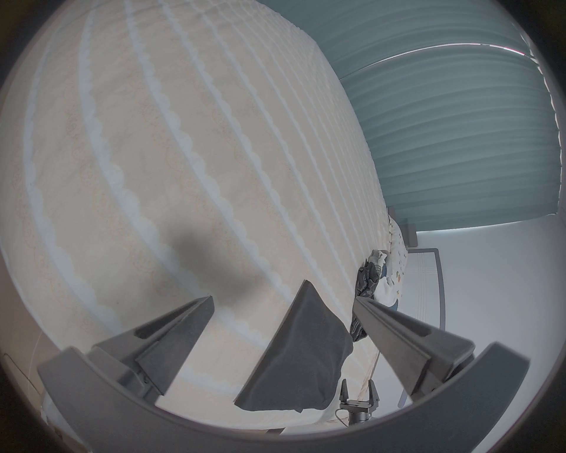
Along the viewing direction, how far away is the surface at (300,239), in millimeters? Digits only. 251
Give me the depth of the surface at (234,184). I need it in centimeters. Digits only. 17.1
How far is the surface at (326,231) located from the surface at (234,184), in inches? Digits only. 8.6
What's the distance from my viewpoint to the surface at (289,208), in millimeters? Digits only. 238
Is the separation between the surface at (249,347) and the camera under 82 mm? no
